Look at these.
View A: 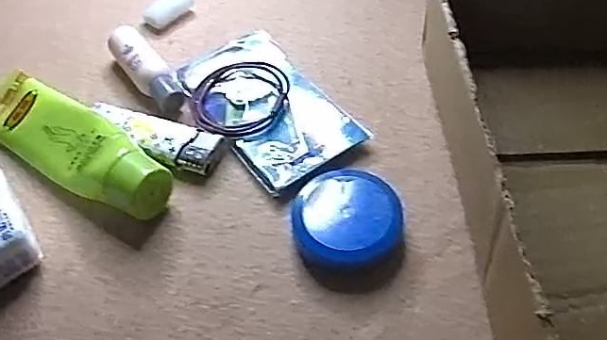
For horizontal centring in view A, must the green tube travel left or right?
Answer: Right
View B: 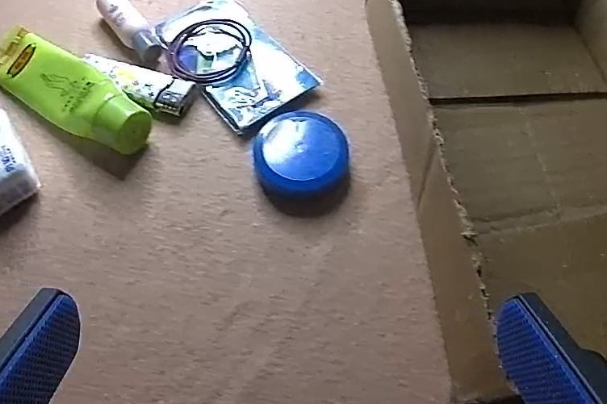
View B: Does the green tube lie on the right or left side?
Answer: Left
